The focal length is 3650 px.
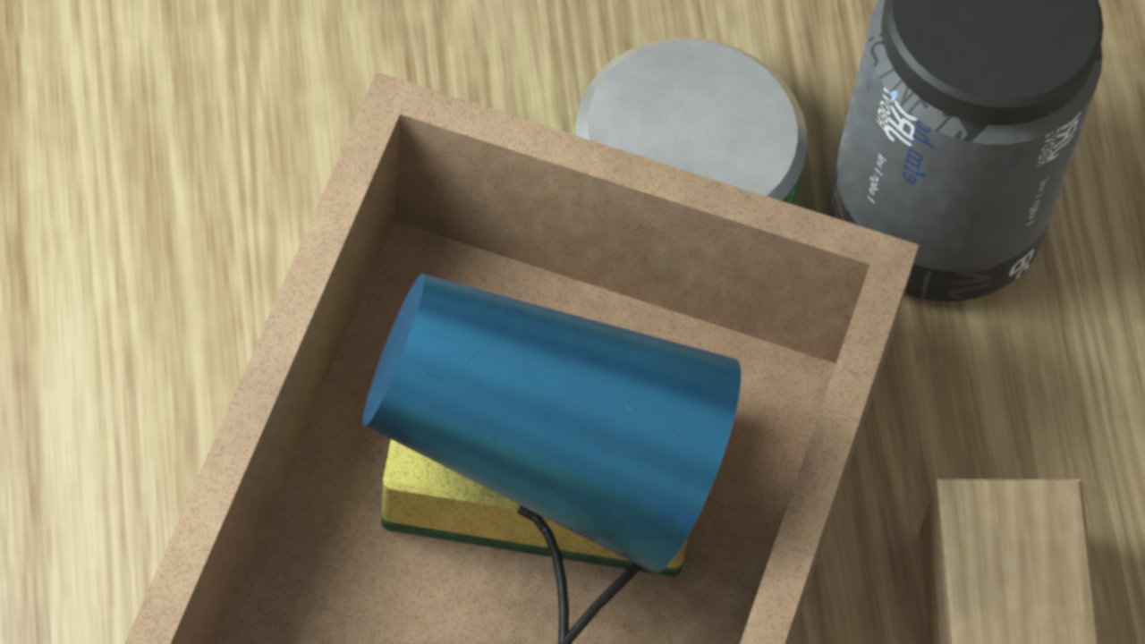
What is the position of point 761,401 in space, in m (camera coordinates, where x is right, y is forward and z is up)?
(0.068, 1.312, -0.028)

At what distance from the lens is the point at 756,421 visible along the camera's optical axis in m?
1.307

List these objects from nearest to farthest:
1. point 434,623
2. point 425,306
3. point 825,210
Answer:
1. point 425,306
2. point 434,623
3. point 825,210

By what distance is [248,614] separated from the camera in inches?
49.45

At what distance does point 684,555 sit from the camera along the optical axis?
4.195ft

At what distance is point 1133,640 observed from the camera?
50.29 inches

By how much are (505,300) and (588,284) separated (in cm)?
14.0

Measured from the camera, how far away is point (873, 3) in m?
1.406

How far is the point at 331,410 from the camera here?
51.10 inches

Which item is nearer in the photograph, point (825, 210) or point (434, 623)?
point (434, 623)

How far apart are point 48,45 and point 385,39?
12.7 centimetres

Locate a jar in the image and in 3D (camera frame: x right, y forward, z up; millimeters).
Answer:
[966, 132], at (134, 1241, 64)

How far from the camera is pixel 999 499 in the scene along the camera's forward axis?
4.109 feet

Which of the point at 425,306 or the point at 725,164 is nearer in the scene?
the point at 425,306

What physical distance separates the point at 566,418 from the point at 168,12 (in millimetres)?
296

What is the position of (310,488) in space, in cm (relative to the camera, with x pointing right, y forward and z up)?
(-9.2, 128.2, -5.9)

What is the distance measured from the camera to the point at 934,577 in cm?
126.0

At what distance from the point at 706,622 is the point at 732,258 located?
0.128 m
